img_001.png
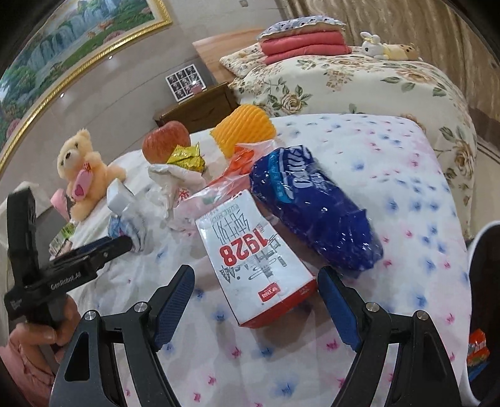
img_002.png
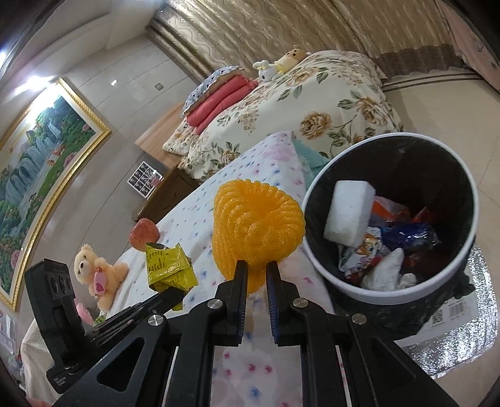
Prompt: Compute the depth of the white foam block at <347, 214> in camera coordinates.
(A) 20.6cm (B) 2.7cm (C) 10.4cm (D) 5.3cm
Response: A

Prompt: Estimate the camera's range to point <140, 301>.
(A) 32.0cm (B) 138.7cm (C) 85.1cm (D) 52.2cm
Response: A

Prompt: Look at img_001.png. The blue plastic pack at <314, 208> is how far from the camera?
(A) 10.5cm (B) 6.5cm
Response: A

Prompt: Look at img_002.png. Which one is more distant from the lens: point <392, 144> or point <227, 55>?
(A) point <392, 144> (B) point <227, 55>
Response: B

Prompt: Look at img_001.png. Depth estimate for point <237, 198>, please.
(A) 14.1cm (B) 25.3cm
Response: A

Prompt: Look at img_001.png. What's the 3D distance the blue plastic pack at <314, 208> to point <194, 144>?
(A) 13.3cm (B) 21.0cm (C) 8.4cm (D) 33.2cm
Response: D

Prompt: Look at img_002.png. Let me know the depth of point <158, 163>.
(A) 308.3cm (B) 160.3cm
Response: B

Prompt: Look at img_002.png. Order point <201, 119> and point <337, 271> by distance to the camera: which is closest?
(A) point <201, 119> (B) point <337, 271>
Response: B

